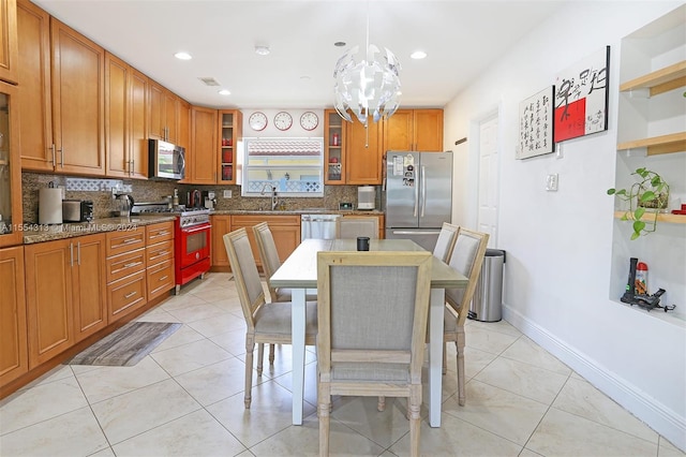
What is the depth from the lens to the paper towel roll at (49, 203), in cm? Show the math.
Edge pixels: (51, 181), (50, 224)
Actual size parallel to the image plane: about 33.3 cm
Size in pixels = sqrt((51 - 50)^2 + (224 - 181)^2) = 43 px
Focal length: about 380 px
Distance = focal length * actual size / size in pixels = 380 * 33.3 / 43 = 294.3 cm
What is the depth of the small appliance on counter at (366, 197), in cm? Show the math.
Edge pixels: (366, 185), (366, 210)
Actual size parallel to the image plane: about 35.9 cm
Size in pixels = 210 - 185 = 25 px
Distance = focal length * actual size / size in pixels = 380 * 35.9 / 25 = 545.7 cm
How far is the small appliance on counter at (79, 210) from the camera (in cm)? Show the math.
Edge pixels: (62, 210), (93, 210)
Actual size parallel to the image plane: about 25.2 cm
Size in pixels = 93 - 62 = 31 px
Distance = focal length * actual size / size in pixels = 380 * 25.2 / 31 = 308.9 cm
